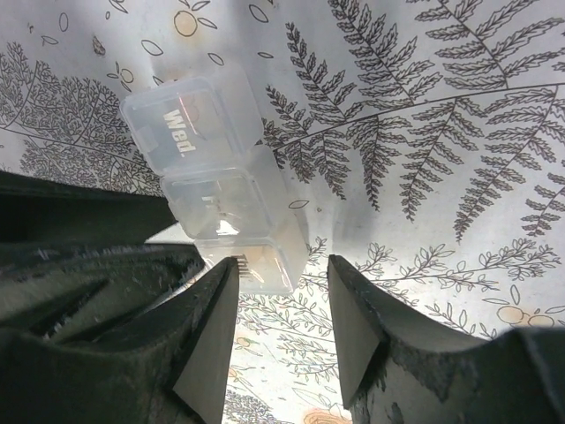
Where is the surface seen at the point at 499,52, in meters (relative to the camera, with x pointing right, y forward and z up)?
(0.057, 0.099, 0.042)

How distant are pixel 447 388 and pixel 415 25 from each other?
0.093m

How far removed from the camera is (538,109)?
103mm

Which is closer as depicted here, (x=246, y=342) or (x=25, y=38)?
(x=25, y=38)

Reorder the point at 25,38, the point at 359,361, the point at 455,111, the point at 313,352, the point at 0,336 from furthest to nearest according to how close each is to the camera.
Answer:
the point at 313,352
the point at 25,38
the point at 455,111
the point at 359,361
the point at 0,336

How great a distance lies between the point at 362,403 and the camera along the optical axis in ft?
0.274

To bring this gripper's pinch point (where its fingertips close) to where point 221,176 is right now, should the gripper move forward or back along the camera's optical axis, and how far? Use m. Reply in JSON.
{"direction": "back", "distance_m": 0.021}

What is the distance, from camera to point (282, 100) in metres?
0.129

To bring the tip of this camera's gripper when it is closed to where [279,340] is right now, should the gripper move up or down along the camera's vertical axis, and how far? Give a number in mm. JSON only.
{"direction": "down", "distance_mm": 51}

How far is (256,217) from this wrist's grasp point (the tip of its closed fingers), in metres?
0.025

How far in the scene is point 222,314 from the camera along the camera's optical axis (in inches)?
4.34

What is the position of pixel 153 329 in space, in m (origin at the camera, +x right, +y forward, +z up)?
(-0.026, 0.078, -0.024)

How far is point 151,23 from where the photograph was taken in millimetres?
131

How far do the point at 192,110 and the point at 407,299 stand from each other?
0.112 m

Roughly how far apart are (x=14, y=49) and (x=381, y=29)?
15.1cm

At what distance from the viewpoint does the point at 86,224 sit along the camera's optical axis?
151mm

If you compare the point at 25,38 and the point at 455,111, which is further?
the point at 25,38

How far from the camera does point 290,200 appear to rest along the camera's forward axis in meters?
0.151

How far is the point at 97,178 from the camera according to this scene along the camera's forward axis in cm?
18.8

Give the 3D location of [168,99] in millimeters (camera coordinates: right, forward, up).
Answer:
(-35, 118, 35)

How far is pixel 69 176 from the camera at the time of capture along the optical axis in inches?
7.67

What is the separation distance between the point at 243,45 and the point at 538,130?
9.2 centimetres

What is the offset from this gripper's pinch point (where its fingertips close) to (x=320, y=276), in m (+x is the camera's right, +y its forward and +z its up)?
(0.017, 0.021, -0.009)

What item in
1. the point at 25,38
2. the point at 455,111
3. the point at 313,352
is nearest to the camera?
the point at 455,111

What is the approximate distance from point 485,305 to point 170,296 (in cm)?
12.1

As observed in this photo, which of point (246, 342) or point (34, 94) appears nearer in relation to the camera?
point (34, 94)
